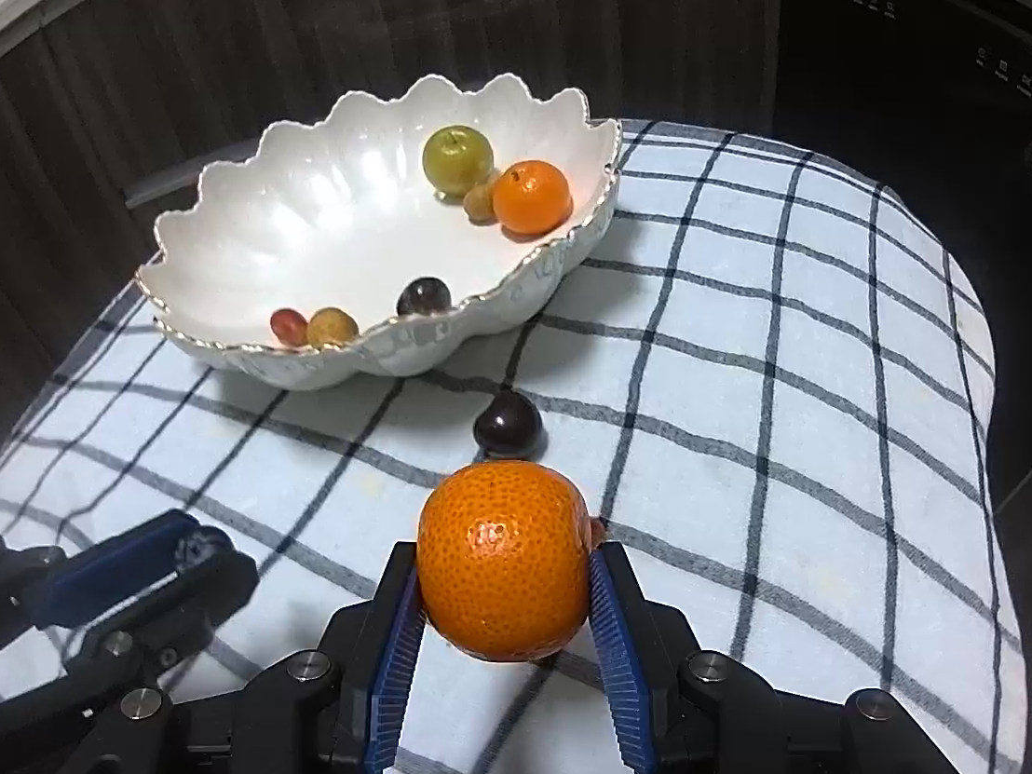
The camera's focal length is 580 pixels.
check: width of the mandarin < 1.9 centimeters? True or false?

false

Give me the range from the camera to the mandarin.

The depth of the mandarin is 10.3 centimeters.

